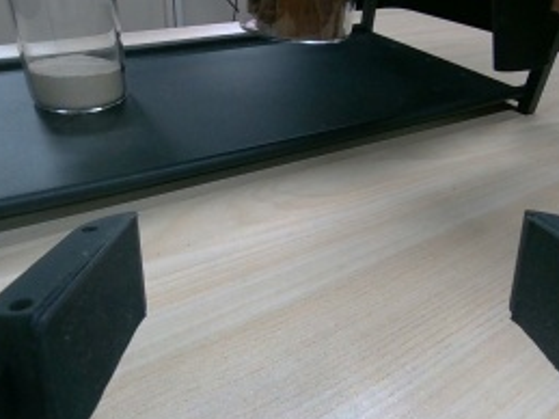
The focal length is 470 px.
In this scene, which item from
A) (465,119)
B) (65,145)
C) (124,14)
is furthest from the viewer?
(124,14)

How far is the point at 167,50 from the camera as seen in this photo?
1.273 feet

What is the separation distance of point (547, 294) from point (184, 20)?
69.54 inches

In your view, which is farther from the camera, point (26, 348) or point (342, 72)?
point (342, 72)

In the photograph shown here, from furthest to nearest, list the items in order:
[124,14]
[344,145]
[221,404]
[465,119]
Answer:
[124,14] → [465,119] → [344,145] → [221,404]

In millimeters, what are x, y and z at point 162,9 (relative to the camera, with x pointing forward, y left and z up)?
(1611, 402, 691)

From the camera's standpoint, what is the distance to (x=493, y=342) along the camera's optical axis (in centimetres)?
16.5

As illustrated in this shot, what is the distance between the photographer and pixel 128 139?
26.0 cm

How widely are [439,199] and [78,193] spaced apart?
0.574 feet

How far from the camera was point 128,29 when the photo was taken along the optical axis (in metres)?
1.59

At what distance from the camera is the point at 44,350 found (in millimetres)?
65

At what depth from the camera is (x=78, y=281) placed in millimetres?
74

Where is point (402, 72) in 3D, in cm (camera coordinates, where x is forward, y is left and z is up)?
(37.6, -10.0, 11.1)

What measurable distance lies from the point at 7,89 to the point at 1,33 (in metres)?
1.34

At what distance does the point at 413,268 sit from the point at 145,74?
0.25 metres

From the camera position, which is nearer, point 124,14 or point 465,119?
point 465,119

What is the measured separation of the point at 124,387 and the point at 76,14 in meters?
0.20

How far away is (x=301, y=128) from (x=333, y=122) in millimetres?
24

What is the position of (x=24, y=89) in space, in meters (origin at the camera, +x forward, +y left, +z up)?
(0.311, 0.169, 0.079)

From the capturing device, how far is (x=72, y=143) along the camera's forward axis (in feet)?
0.83

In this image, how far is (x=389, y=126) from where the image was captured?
0.29 metres

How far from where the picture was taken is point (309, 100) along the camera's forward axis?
32.1 cm

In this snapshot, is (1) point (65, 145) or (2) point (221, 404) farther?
(1) point (65, 145)
